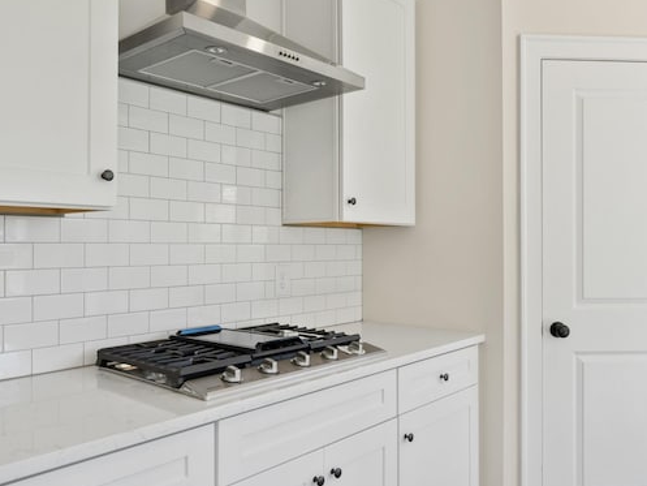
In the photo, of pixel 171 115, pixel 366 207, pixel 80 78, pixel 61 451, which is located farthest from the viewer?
pixel 366 207

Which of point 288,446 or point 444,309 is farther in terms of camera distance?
point 444,309

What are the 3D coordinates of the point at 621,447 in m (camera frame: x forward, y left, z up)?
(2.52, -1.32, -0.90)

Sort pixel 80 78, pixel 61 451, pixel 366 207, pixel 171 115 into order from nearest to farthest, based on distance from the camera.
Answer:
pixel 61 451 → pixel 80 78 → pixel 171 115 → pixel 366 207

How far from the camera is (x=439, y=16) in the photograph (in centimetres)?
264

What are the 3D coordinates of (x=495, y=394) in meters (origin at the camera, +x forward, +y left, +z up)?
(2.47, -0.74, -0.65)

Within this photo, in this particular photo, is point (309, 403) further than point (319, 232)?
No

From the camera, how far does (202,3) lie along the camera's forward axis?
1848mm

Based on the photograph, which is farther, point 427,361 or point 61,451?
point 427,361

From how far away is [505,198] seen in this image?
248 centimetres

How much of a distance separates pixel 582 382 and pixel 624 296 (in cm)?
42

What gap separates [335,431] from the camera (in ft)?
5.50

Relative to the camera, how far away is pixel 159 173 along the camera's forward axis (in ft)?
6.46

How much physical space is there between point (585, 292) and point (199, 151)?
1.74 metres

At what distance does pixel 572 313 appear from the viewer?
2.50m

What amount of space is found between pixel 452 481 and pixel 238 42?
1815 millimetres

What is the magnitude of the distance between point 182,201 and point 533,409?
1.74 metres

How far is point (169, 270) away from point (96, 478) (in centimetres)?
98

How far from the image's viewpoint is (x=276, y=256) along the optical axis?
242 centimetres

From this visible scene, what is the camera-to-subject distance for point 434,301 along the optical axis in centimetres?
264

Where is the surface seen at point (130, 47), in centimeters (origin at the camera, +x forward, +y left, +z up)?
(167, 57, 57)

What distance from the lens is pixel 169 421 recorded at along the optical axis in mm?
1220

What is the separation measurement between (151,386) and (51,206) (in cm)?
52
